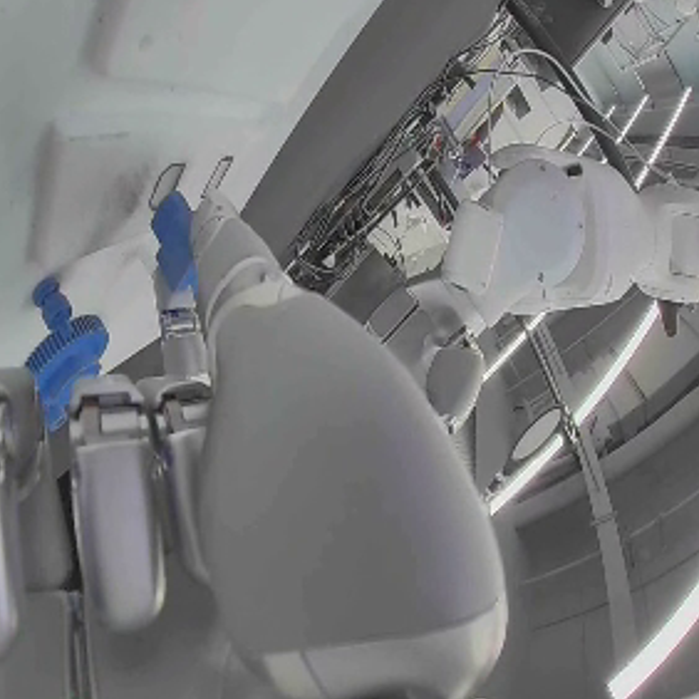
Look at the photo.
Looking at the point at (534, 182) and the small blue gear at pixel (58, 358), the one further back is the point at (534, 182).
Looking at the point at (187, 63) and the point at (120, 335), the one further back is the point at (120, 335).
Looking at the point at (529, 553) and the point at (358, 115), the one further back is the point at (529, 553).
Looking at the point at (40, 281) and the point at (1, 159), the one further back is the point at (40, 281).
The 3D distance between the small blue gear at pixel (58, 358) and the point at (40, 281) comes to 5.0 centimetres.
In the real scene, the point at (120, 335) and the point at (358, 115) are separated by 28.5 centimetres, point to point.
